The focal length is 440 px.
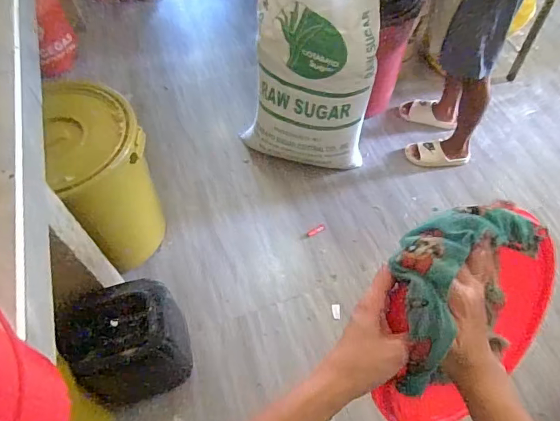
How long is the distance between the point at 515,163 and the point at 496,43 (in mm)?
605

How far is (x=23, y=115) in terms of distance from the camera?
882mm

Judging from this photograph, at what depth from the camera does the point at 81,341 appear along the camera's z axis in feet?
3.571

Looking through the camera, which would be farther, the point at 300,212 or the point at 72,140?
the point at 300,212

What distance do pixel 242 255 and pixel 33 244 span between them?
2.914ft

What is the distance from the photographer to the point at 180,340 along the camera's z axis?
125.8 cm

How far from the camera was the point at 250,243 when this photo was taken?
5.311 feet

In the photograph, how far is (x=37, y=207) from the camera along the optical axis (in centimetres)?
81.3

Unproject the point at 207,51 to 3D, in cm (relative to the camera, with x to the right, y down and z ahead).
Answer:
(-38.2, -85.1, 230.7)

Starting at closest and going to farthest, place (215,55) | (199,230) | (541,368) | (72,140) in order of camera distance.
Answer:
1. (72,140)
2. (541,368)
3. (199,230)
4. (215,55)

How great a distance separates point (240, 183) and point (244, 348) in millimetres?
656

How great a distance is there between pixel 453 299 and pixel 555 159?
69.49 inches

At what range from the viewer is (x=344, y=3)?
3.936 feet

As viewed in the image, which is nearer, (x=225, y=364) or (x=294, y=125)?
(x=225, y=364)

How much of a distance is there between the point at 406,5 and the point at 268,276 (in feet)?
3.772

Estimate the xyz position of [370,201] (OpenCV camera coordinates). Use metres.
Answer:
(0.373, -0.040, 1.775)

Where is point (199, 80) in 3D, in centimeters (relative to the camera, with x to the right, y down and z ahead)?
(-39.4, -64.6, 215.2)

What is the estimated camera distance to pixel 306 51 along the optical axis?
1372 mm

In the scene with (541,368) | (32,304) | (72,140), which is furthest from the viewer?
(541,368)

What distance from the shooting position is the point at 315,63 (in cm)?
138.8

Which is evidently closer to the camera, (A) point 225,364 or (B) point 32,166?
(B) point 32,166

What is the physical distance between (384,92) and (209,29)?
1.116 meters

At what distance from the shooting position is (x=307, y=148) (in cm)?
167.7
